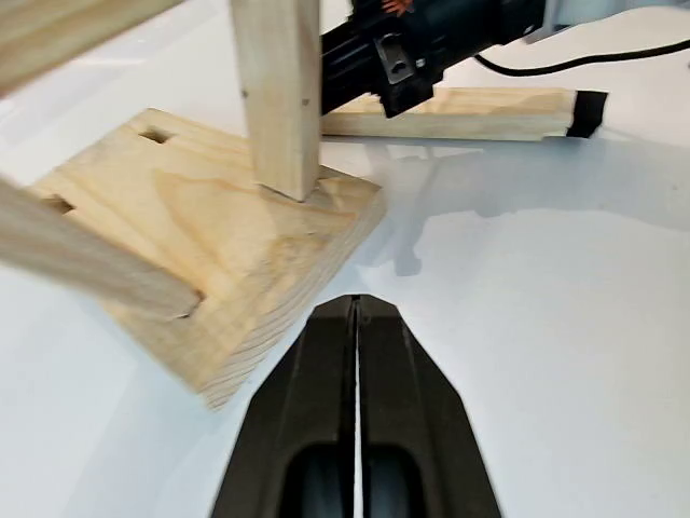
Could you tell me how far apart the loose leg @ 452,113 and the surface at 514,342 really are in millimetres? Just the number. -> 163
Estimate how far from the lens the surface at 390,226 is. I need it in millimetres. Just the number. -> 202
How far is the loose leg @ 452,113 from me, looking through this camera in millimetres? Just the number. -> 226
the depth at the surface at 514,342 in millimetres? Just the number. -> 149
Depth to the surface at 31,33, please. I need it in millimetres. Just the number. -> 88
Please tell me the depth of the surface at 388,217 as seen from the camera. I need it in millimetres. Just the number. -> 207
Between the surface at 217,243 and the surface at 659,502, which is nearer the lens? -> surface at 659,502
